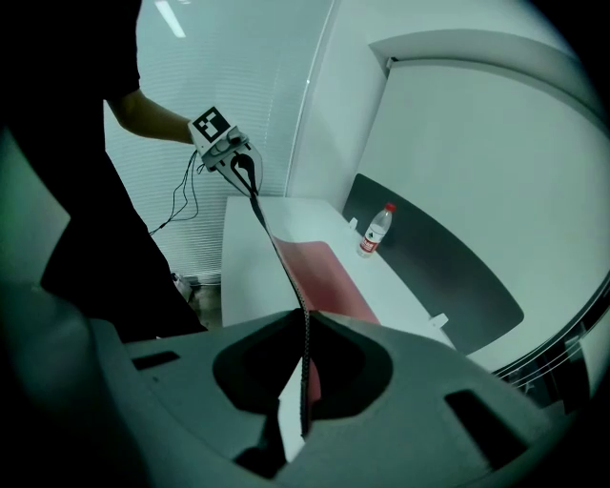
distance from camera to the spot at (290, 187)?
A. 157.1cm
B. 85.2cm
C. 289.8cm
B. 85.2cm

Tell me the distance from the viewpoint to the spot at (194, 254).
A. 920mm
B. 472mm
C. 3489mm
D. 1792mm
A. 920mm

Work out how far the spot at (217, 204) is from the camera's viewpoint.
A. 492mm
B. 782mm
B. 782mm

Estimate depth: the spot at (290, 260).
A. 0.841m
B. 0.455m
B. 0.455m

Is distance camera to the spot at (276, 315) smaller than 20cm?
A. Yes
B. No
A. Yes

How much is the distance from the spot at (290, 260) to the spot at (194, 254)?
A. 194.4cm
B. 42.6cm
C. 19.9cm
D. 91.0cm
D. 91.0cm

